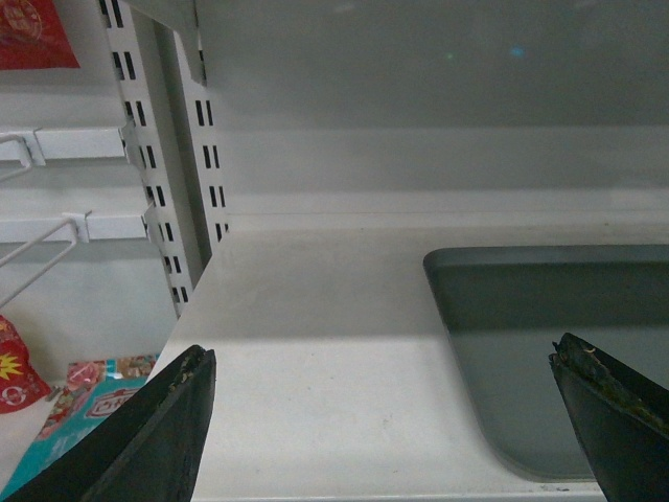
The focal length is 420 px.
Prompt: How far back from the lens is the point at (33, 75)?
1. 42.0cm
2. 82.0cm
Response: 1

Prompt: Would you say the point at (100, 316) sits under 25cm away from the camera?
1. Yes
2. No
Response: 2

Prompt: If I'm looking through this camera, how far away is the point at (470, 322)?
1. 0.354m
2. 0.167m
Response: 1

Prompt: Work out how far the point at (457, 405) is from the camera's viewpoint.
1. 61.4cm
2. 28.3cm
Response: 2

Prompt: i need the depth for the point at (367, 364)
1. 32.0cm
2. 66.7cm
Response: 1

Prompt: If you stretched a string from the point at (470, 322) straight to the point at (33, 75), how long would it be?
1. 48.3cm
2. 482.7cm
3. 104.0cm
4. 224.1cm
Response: 1

